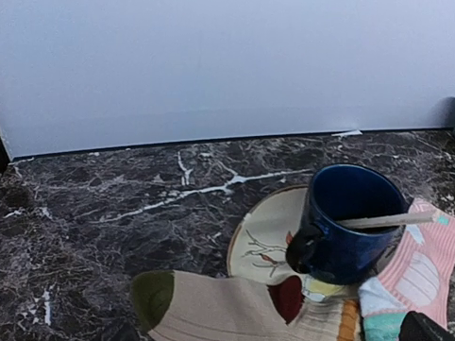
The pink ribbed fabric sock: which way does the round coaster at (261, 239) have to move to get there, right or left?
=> Right.
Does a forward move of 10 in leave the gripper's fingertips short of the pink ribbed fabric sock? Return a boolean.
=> False
